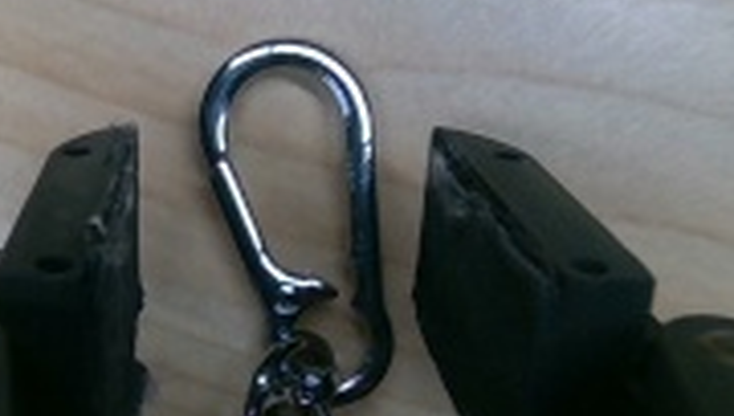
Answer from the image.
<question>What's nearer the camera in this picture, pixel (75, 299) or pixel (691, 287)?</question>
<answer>Pixel (75, 299)</answer>
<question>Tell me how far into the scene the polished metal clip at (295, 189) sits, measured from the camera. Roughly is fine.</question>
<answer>~11 cm</answer>
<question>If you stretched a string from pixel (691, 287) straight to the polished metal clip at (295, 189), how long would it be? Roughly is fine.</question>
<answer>~5 cm</answer>
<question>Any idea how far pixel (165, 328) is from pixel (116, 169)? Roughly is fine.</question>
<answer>~4 cm</answer>
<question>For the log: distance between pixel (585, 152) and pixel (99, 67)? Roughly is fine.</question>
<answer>~6 cm</answer>
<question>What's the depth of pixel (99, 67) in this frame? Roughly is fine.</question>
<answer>~11 cm</answer>
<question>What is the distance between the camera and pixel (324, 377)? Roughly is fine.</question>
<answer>~11 cm</answer>
